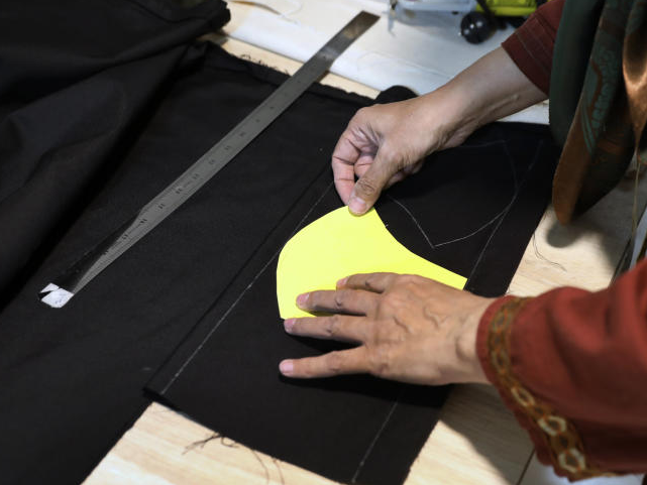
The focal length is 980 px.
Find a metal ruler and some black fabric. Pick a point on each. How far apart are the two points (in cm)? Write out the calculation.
Metal ruler: at (202, 165), depth ≈ 97.7 cm
Black fabric: at (358, 410), depth ≈ 80.3 cm
Difference in the image plane ≈ 26.9 cm
Depth difference = 97.7 - 80.3 = 17.4 cm
Total distance = √(difference in the image plane² + depth difference²) = √(26.9² + 17.4²) = 32.0 cm
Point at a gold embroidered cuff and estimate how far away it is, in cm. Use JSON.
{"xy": [529, 402], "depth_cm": 73.8}
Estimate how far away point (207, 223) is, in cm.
92.5
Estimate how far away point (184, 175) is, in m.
0.969
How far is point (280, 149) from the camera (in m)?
1.001
